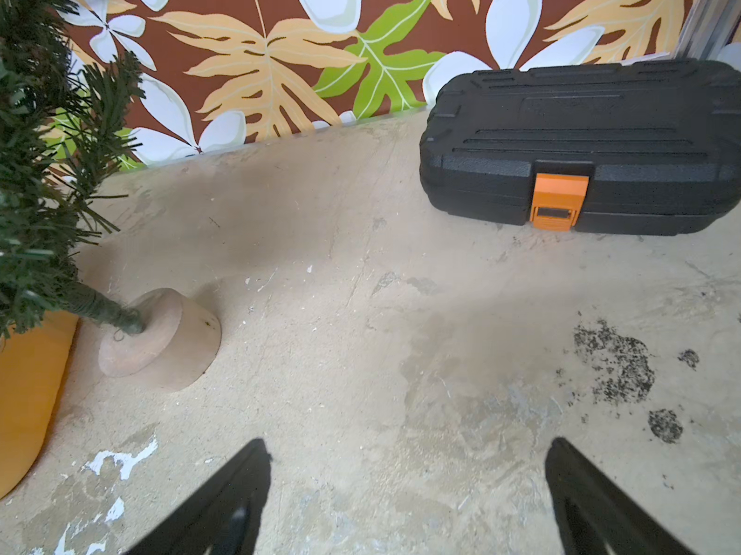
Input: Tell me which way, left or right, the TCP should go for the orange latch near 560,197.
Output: right
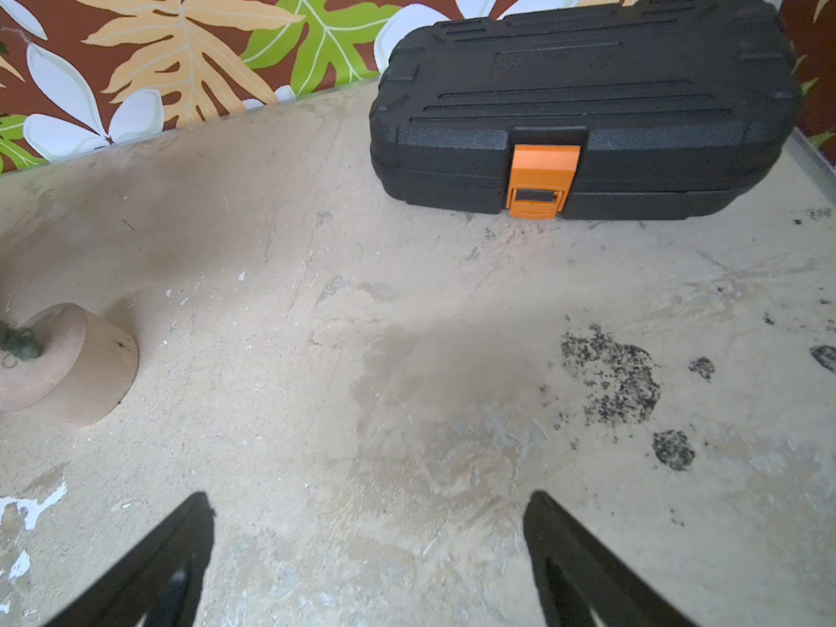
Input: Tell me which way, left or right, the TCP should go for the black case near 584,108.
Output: right
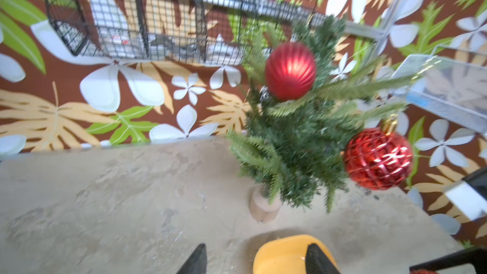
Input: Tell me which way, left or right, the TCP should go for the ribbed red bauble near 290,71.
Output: right
